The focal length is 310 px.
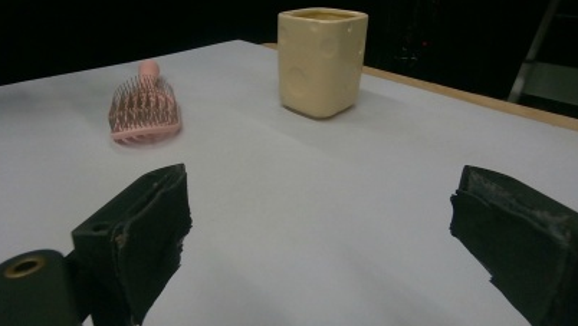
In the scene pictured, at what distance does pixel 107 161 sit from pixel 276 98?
0.222m

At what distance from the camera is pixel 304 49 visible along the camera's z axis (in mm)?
330

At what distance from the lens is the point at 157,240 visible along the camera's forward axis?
7.4 cm

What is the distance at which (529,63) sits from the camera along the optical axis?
1.390 meters

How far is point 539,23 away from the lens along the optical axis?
4.325 ft

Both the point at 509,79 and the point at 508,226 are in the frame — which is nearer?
the point at 508,226

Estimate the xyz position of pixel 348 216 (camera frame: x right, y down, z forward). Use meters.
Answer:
(0.045, 0.040, 0.235)

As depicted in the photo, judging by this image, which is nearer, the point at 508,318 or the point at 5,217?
the point at 508,318

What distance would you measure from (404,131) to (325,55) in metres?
0.122

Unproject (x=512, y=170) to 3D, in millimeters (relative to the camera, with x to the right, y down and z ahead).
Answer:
(205, 7, 284)

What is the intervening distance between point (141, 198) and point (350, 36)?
30.5 centimetres

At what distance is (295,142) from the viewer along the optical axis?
32.7cm

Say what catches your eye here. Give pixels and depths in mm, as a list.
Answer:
- cup (321, 61): 326 mm
- brush (144, 111): 340 mm

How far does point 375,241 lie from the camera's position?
0.702 ft

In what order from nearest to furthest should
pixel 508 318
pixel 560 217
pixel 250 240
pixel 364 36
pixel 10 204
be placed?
pixel 560 217 < pixel 508 318 < pixel 250 240 < pixel 10 204 < pixel 364 36

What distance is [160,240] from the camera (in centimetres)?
7.5

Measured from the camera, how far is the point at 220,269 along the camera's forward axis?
19.6cm

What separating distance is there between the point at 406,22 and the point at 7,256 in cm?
206.9
